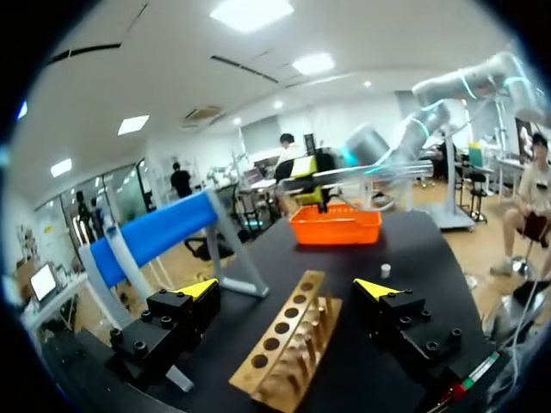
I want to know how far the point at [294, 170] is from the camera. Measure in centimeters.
approx. 22.0 centimeters
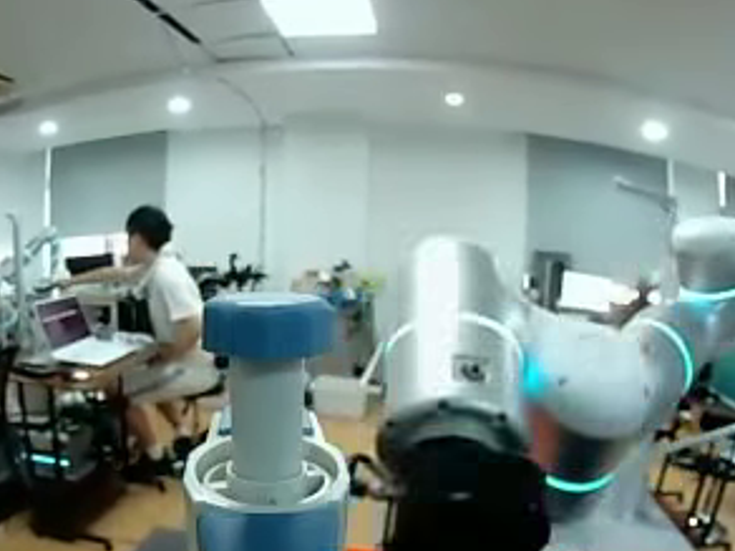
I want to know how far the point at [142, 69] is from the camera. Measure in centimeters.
approx. 369.8 centimeters
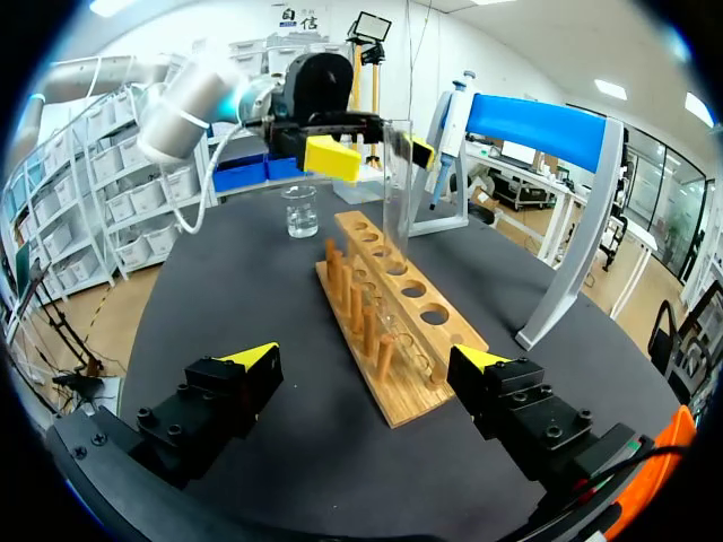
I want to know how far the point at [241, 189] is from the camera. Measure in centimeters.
approx. 154.5 centimeters
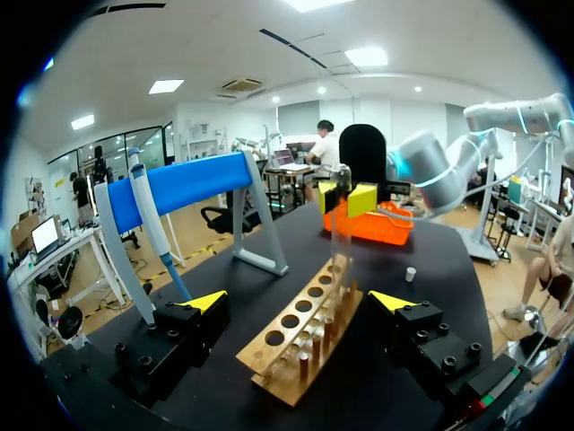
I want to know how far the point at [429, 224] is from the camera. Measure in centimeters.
approx. 62.0 centimeters
